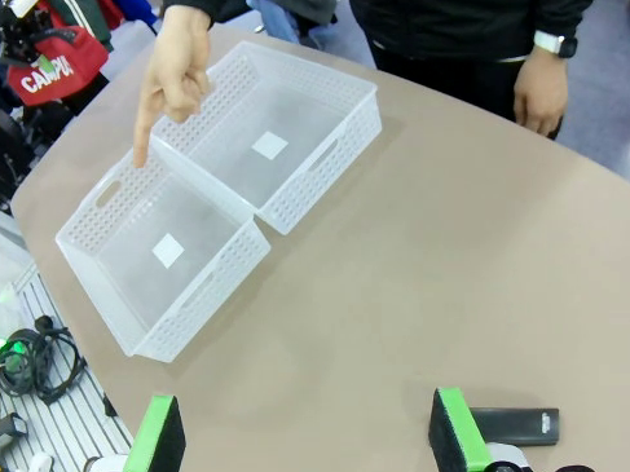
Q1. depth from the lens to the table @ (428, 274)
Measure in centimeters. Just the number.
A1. 48.4

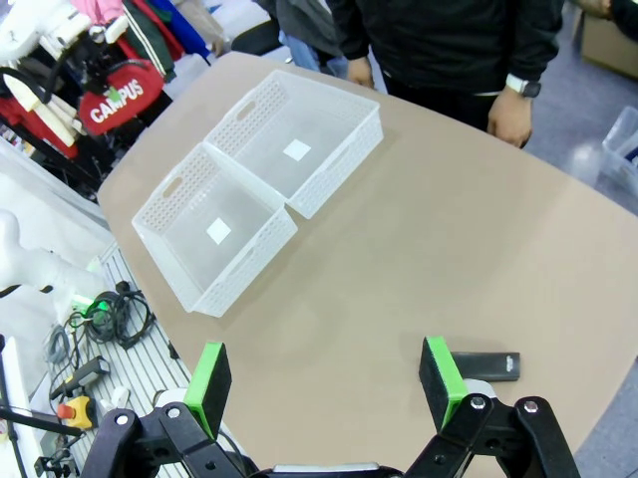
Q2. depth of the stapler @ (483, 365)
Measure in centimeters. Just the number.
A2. 35.4

